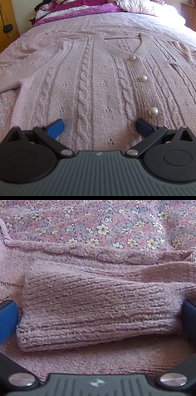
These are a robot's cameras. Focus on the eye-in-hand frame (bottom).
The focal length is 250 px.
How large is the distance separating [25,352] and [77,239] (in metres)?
0.120

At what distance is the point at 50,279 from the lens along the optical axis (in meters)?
0.156

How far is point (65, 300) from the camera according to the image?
0.148 m

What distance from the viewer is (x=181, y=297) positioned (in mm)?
134

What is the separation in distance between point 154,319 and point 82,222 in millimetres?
145

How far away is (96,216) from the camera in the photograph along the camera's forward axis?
9.91 inches

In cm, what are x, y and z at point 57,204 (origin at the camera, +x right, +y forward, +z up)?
(-4.8, 28.4, 10.8)

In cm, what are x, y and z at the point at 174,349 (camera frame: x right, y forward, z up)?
(4.2, 13.8, -3.0)

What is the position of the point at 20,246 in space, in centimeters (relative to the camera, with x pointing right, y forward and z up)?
(-7.0, 22.2, 4.5)

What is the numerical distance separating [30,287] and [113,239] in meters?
0.097

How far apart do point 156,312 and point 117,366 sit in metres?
0.036

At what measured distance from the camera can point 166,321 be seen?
0.136 metres

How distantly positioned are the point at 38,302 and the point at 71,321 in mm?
26

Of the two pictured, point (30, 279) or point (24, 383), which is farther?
point (30, 279)

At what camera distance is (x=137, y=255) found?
203mm

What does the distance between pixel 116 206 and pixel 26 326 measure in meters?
0.178

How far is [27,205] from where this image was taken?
0.287 metres

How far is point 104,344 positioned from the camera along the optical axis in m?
0.146

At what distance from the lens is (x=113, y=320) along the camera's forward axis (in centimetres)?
13.9
